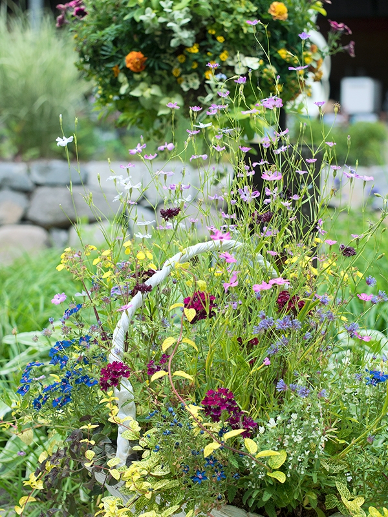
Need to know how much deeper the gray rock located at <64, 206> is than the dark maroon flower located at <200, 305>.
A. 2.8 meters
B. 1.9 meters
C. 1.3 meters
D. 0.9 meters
A. 2.8 meters
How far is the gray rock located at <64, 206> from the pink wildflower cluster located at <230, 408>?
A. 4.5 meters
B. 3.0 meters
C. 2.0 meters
B. 3.0 meters
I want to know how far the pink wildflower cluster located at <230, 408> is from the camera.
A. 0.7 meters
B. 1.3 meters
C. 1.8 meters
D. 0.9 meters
B. 1.3 meters
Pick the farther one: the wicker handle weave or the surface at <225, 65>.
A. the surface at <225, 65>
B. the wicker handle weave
A. the surface at <225, 65>
